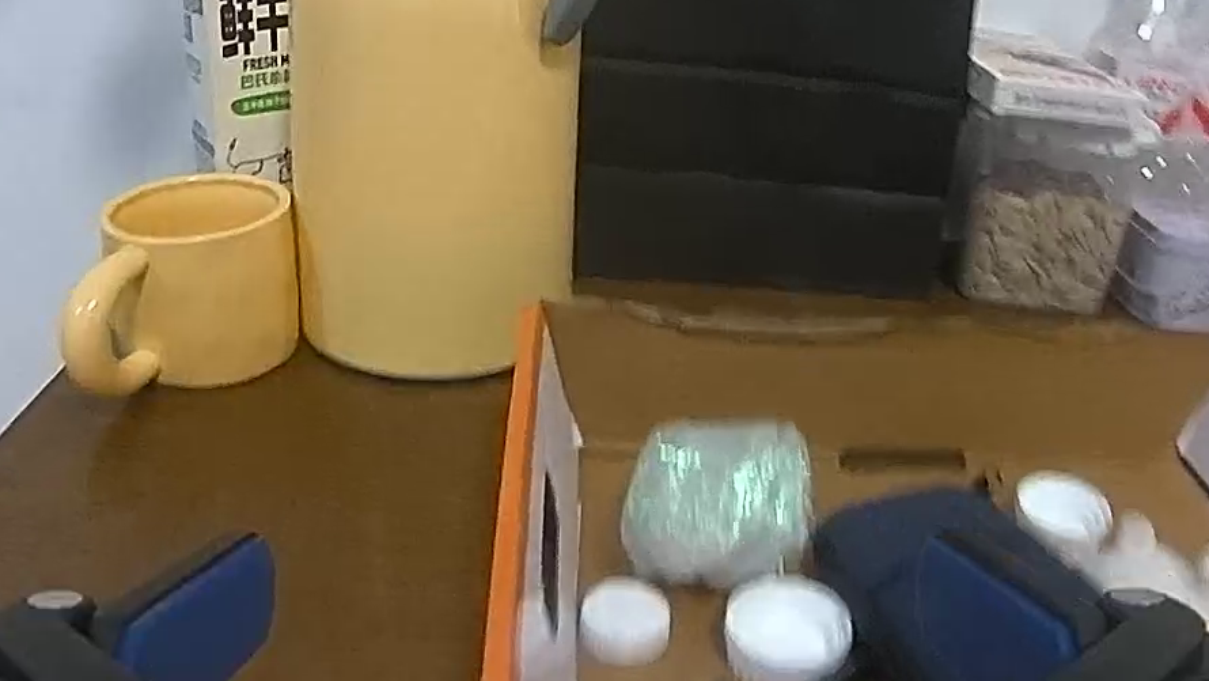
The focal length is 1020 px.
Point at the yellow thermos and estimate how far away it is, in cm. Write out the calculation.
Location: (440, 89)
Opposite edges: (292, 11), (579, 53)
Span in the image = sqrt((579 - 292)^2 + (53 - 11)^2) = 290 px
Actual span: about 13.0 cm
Depth = focal length * actual span / span in the image = 1020 * 13.0 / 290 = 45.7 cm
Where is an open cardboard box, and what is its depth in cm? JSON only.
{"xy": [529, 468], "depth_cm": 29.3}
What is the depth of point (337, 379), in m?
0.470
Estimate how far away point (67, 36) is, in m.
0.679
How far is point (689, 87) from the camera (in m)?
0.566
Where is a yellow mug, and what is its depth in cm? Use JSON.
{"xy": [194, 283], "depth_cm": 43.1}
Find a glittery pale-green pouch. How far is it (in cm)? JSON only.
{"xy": [720, 500], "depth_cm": 31.7}
